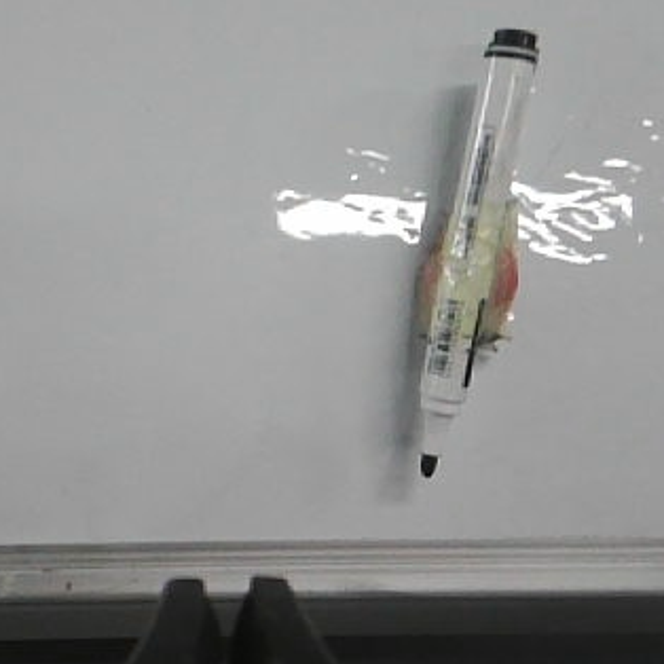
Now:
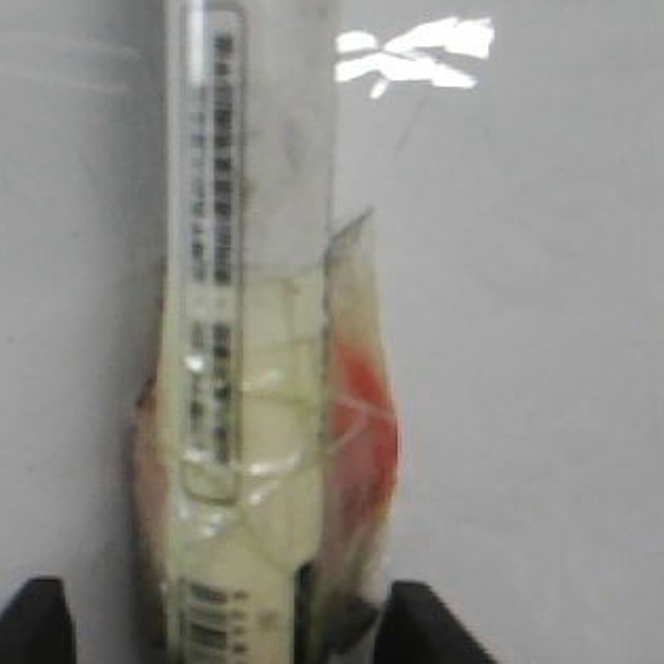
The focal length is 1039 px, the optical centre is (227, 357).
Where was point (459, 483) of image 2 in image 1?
[538, 308]
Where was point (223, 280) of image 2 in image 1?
[475, 203]
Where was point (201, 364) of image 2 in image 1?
[463, 227]
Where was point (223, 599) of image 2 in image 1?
[456, 303]
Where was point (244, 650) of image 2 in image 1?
[460, 321]
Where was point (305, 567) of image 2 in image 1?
[483, 300]
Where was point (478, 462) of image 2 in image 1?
[547, 301]
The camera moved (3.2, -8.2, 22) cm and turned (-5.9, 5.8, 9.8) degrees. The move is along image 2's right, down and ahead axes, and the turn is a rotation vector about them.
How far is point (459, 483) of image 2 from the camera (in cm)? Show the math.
Match in image 1: (538, 308)
Lens distortion: small
Without the rotation = (538, 308) rotated by (5.9, -5.8, -9.8) degrees = (408, 160)
Shift in y = 160 - 483 = -323 px
Pixels from centre = 160 - 357 = -197 px
Depth = (focal length * move down - pixels from centre * move ahead) / shift = (1039 * (-8.2) - (-197) * 22) / (-323) = (-8519.8 - (-4334)) / (-323) = -4185.8 / (-323) = 13.0 cm
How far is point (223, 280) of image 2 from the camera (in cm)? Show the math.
Match in image 1: (475, 203)
Lens distortion: small
Without the rotation = (475, 203) rotated by (5.9, -5.8, -9.8) degrees = (332, 64)
Shift in y = 64 - 280 = -216 px
Pixels from centre = 64 - 357 = -293 px
Depth = (focal length * move down - pixels from centre * move ahead) / shift = (1039 * (-8.2) - (-293) * 22) / (-216) = (-8519.8 - (-6446)) / (-216) = -2073.8 / (-216) = 9.6 cm
